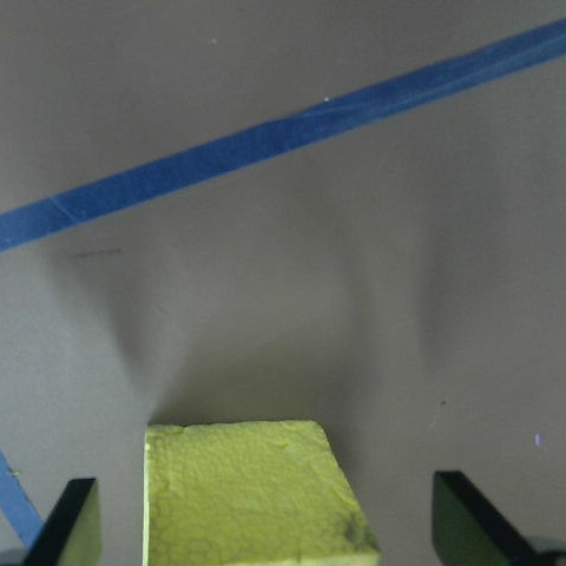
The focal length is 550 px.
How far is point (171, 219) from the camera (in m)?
0.160
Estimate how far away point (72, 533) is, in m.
0.118
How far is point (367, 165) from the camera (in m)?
0.162
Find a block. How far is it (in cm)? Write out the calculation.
Position in the image: (243, 494)
Endpoints: (145, 493), (353, 493)
Size in pixels = 353 - 145 = 208 px
True size ~ 5.9 cm
Depth = focal length * true size / size in pixels = 550 * 5.9 / 208 = 15.6 cm
